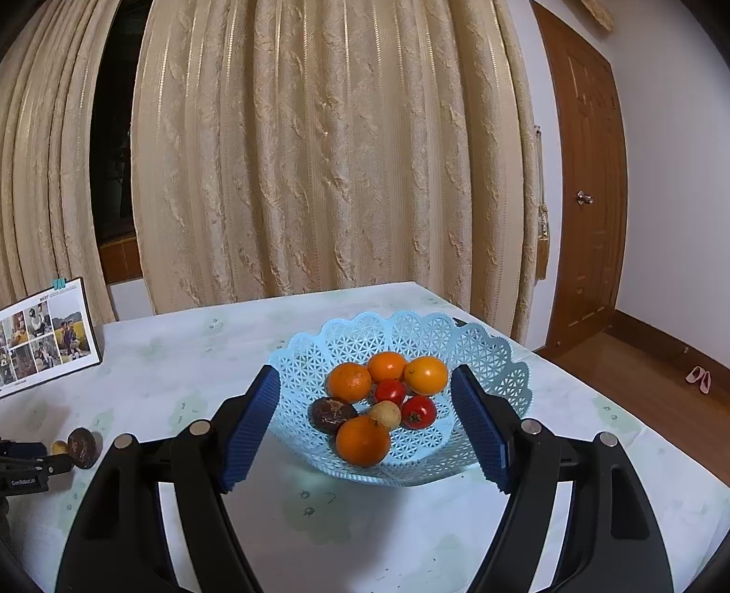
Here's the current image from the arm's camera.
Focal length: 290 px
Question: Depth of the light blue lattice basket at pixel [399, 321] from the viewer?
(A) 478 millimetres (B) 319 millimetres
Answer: (B)

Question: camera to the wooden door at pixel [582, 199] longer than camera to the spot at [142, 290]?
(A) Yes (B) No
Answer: (A)

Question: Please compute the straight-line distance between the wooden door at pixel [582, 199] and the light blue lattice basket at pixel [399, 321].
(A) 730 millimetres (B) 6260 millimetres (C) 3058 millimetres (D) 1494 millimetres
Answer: (D)

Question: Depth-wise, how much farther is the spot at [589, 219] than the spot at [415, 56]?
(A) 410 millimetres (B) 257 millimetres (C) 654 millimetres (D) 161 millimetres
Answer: (C)

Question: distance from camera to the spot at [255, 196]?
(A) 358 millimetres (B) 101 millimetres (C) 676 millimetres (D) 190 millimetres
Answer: (C)

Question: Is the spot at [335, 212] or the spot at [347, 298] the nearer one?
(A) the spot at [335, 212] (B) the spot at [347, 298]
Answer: (B)

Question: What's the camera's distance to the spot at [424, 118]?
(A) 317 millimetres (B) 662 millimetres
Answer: (B)

